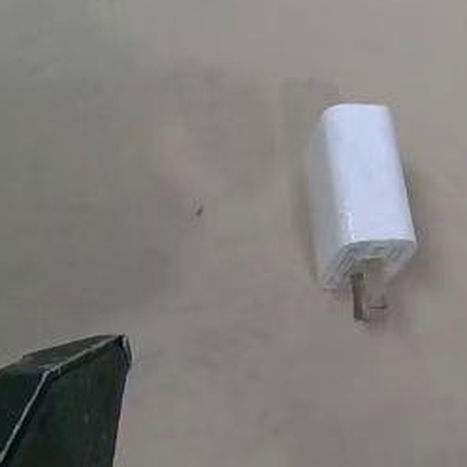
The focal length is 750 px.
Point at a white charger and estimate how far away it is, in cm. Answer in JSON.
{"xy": [366, 240], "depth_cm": 21.8}
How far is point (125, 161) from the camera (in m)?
0.250
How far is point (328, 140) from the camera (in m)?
0.231
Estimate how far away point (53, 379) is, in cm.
7.6
